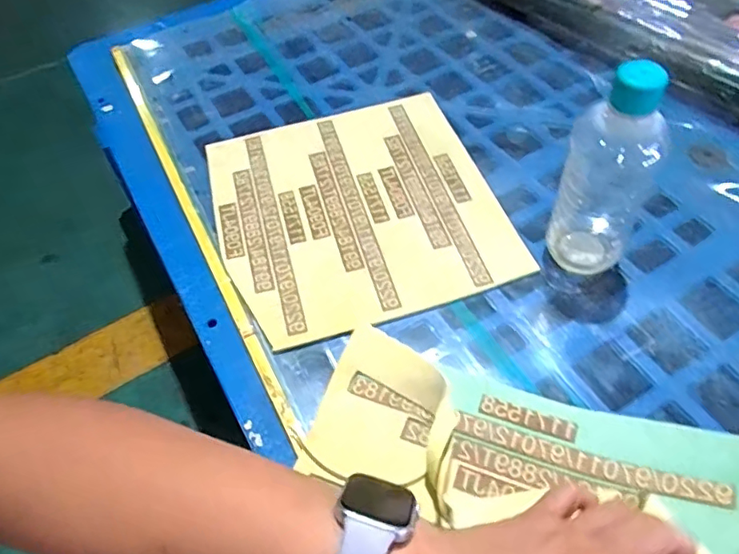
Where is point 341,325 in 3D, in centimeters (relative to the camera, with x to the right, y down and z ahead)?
(-2.2, 3.9, 45.1)

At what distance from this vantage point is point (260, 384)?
1.408 feet

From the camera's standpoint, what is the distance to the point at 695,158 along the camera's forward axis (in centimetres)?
54.6

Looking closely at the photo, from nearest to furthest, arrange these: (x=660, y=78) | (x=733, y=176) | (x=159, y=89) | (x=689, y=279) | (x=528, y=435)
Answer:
(x=660, y=78) < (x=528, y=435) < (x=689, y=279) < (x=733, y=176) < (x=159, y=89)

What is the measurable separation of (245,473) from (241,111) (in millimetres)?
469

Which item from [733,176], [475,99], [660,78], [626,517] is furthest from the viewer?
[475,99]

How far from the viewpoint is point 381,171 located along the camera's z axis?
552mm

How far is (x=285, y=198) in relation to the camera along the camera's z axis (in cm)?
53.8

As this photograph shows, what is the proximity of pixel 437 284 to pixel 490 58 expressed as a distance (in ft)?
1.12

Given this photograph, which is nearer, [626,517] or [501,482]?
[626,517]

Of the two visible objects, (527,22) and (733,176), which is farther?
(527,22)

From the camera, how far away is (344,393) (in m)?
0.42

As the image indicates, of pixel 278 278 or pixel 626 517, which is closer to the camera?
pixel 626 517

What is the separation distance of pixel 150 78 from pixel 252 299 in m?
0.40

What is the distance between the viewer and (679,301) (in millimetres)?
450

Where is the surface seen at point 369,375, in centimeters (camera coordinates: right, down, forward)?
(0.0, 7.4, 42.2)

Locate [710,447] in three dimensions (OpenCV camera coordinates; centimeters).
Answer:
(21.7, 10.9, 35.8)

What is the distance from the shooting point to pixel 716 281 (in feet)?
1.50

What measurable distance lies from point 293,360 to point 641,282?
0.950 feet

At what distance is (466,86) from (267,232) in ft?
0.97

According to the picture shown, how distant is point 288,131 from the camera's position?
0.60 m

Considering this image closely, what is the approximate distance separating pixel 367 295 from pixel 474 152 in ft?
0.66

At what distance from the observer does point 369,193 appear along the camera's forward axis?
541 millimetres
